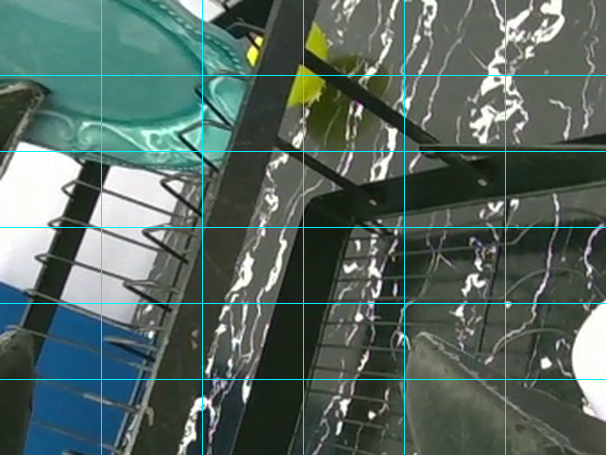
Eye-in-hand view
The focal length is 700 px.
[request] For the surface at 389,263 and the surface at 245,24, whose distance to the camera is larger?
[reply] the surface at 389,263
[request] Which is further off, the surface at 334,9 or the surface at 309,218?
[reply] the surface at 334,9
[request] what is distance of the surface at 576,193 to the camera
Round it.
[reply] 45cm
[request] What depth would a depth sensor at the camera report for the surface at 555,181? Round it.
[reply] 41cm
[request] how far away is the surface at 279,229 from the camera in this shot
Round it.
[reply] 70cm
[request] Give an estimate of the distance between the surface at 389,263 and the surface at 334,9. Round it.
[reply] 37cm
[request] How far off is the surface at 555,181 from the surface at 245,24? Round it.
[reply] 20cm
